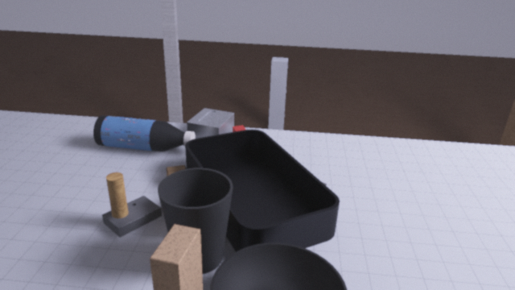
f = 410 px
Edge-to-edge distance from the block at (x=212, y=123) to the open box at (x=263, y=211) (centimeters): 5.1
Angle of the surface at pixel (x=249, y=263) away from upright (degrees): 37
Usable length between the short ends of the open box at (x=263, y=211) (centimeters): 26.4
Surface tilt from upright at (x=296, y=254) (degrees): 26
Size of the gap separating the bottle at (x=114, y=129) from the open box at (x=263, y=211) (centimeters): 3.4
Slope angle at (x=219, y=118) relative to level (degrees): 0
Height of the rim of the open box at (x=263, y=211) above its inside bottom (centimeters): 5.0
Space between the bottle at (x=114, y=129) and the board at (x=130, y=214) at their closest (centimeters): 15.0
